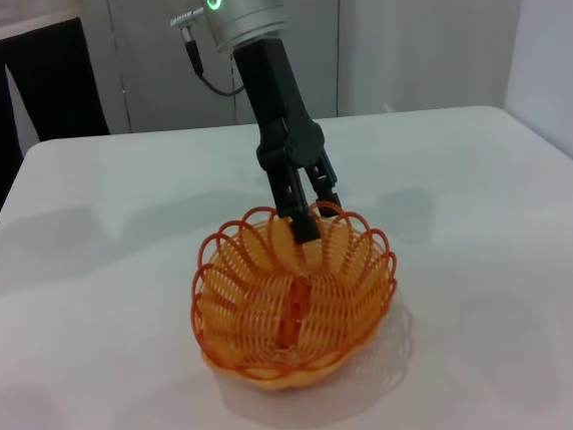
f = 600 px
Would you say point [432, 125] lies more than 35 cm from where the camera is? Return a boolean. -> true
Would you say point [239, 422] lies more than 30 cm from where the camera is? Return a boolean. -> true
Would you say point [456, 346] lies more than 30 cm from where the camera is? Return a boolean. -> true
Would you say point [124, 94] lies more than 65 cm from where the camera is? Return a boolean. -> true
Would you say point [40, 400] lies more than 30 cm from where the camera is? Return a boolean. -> true
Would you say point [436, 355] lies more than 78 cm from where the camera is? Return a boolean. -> false
